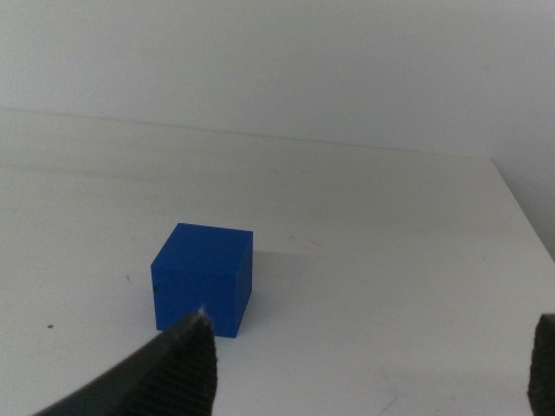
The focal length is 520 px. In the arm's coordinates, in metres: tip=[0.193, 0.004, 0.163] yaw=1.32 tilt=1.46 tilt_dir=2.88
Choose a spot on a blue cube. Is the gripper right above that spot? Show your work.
Blue cube: at (205, 277)
Spot straight below the gripper: below the picture
Offset right in the picture ≈ -0.082 m
Offset up in the picture ≈ 0.170 m
Picture right, in the arm's axes = (cos(yaw), sin(yaw)) = (cos(1.32), sin(1.32)) = (0.248, 0.969)
Picture up, in the arm's axes = (-sin(yaw), cos(yaw)) = (-0.969, 0.248)
Move = offset right * picture right + offset up * picture up = -0.082 * (0.248, 0.969) + 0.170 * (-0.969, 0.248) = (-0.185, -0.037) m
New position = tip + move = (0.193, 0.004) + (-0.185, -0.037) = (0.008, -0.033) m
Length of the move = sqrt((-0.185)^2 + (-0.037)^2) = 0.189 m
Lined up (within 0.02 m)? 0.189 >= 0.02, so no
